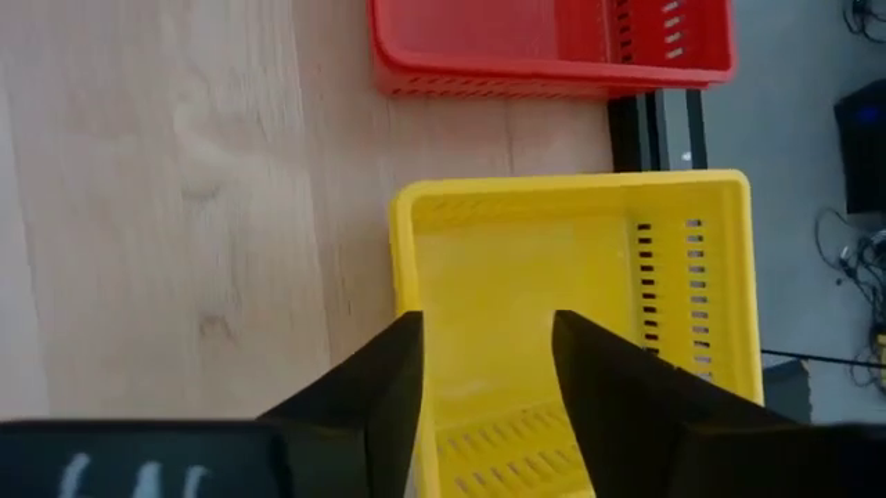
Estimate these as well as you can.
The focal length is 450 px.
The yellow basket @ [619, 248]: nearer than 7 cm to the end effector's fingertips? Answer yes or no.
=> No.
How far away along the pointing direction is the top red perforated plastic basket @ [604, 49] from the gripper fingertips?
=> The top red perforated plastic basket @ [604, 49]: 0.148 m.
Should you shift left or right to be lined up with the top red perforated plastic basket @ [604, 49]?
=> I'd say right.
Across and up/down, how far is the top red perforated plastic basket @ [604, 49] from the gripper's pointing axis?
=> To line the gripper up with the top red perforated plastic basket @ [604, 49] in its own frame, it should move 0.069 m right and 0.073 m up.
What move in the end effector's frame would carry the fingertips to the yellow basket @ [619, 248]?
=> The hand-frame displacement from the fingertips to the yellow basket @ [619, 248] is 0.078 m right, 0.021 m down and 0.118 m forward.
